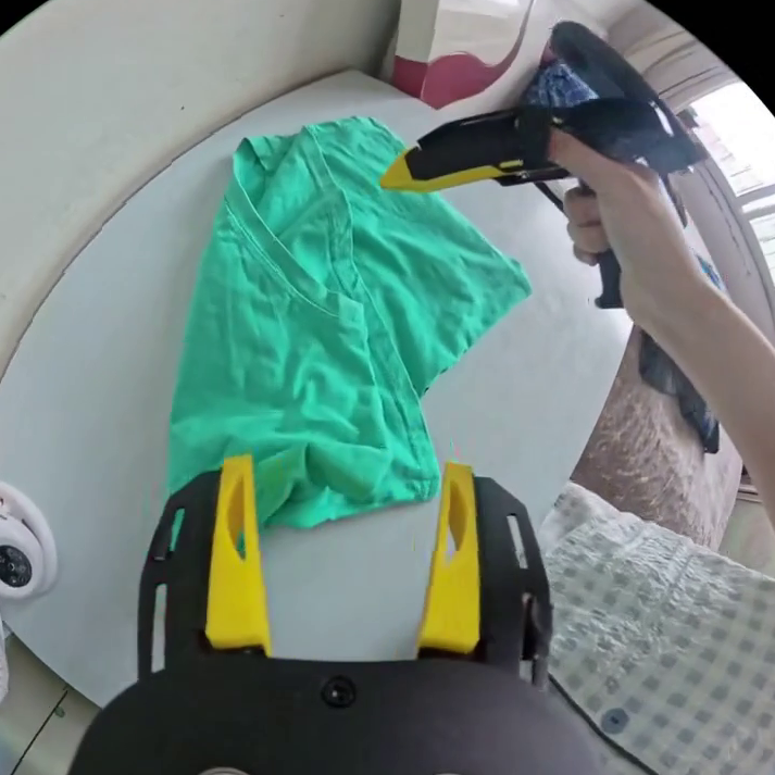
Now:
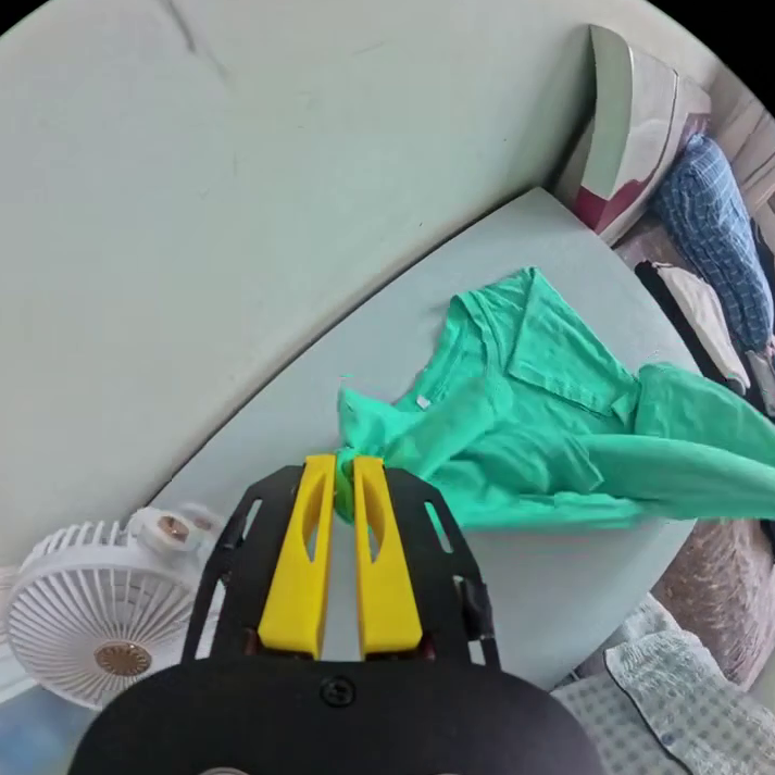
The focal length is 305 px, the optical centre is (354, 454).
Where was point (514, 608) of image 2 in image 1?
[380, 525]
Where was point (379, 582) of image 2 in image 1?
moved
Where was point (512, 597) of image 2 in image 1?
[370, 511]
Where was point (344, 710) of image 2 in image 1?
on the gripper
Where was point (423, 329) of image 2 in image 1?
[176, 207]
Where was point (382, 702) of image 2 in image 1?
on the gripper
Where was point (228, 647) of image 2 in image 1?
on the gripper
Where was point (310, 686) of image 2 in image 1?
on the gripper
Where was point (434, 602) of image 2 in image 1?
on the gripper
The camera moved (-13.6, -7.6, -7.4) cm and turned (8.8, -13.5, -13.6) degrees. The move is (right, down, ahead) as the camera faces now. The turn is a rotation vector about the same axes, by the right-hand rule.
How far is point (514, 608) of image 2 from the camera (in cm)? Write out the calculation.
Same point in image 1: (380, 525)
Lens distortion: too large to triangulate
Depth by eye: about 32.2 cm
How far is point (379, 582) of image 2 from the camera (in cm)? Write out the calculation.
Same point in image 1: it moved, so can't triangulate
Depth by eye: about 7.3 cm
